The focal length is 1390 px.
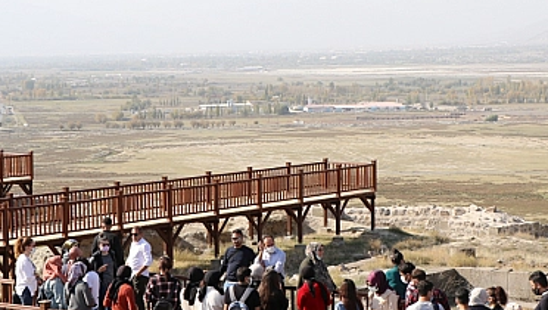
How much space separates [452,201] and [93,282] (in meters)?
46.4

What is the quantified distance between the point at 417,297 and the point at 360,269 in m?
17.0

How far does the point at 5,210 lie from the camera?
2640 centimetres

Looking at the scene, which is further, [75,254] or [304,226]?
[304,226]

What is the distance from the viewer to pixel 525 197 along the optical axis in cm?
6460

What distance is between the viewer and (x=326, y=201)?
120 ft

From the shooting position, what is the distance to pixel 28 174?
3578cm

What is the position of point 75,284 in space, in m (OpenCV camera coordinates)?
(-2.37, 1.54, 16.52)

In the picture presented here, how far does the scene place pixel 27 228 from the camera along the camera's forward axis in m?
27.3

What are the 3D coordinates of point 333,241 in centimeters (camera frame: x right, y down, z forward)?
(160, 230, 3703)

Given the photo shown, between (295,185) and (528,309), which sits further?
(295,185)

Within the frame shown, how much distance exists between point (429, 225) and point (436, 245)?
704cm

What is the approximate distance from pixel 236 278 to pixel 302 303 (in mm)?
867

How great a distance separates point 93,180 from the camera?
7295cm

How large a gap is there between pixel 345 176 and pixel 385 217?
910 centimetres

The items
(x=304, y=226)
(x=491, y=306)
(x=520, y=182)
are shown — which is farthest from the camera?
(x=520, y=182)

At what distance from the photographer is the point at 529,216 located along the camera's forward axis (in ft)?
183

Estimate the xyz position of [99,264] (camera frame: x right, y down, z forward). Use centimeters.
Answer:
(-226, 142, 1787)

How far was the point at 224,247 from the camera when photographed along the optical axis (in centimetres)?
3622

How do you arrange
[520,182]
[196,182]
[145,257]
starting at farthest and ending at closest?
1. [520,182]
2. [196,182]
3. [145,257]

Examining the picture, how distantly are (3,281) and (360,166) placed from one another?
2074 cm

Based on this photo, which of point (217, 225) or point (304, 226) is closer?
point (217, 225)

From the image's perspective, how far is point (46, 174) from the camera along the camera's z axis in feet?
256
